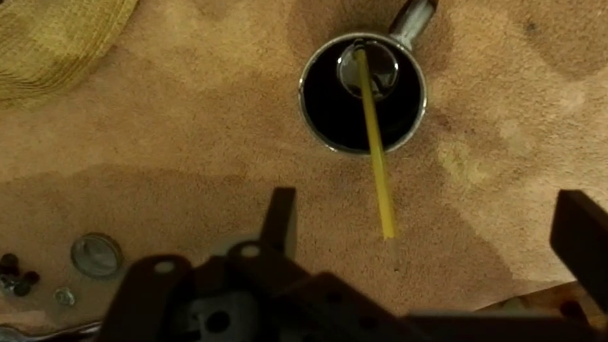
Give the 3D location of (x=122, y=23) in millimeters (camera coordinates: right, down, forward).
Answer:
(-129, -106, 346)

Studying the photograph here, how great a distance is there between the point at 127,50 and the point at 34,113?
10.3cm

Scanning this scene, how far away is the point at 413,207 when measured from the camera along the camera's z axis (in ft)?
1.263

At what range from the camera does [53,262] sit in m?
0.466

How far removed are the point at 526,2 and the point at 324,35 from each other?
14.1 cm

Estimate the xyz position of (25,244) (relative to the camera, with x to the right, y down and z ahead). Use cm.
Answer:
(-25.8, 6.8, 46.3)

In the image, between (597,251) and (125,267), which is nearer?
(597,251)

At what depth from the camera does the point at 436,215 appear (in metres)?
0.384

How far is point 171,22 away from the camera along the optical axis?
0.361m

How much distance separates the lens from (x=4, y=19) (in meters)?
0.354

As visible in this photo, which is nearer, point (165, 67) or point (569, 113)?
point (569, 113)

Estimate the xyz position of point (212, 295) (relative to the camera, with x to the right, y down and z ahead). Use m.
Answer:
(-0.021, 0.029, 0.113)

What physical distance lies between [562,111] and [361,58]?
153mm

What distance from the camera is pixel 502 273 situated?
39.5cm

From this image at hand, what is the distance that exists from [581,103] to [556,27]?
60mm

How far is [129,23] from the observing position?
0.367 metres

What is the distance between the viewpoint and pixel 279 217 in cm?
13.5

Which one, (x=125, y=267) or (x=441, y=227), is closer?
(x=441, y=227)

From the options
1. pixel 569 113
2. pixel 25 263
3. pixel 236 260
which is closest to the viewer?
pixel 236 260

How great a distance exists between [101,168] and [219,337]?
340 mm

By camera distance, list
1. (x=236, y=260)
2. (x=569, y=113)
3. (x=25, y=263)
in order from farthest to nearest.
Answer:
1. (x=25, y=263)
2. (x=569, y=113)
3. (x=236, y=260)

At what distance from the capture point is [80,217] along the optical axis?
1.447 feet

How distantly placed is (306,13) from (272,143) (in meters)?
0.105
